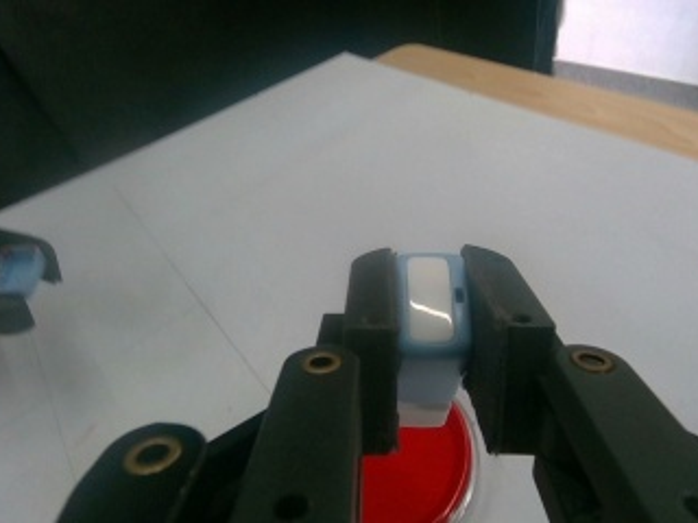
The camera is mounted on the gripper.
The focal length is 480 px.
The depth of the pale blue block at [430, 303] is 9 cm.
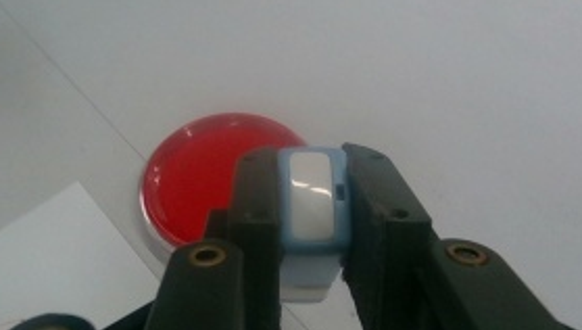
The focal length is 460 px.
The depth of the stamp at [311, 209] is 9 cm.
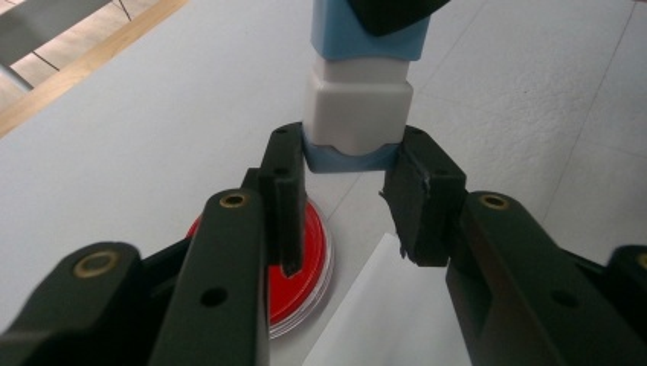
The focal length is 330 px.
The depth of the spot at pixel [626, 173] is 16 cm.
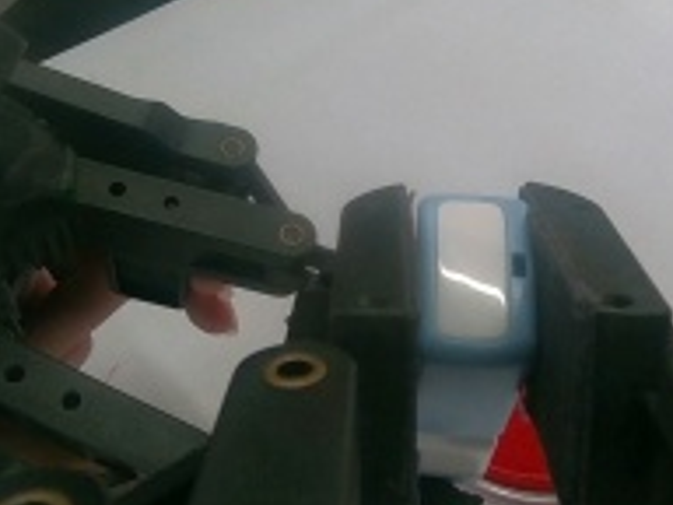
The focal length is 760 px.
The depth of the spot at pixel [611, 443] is 8 cm.
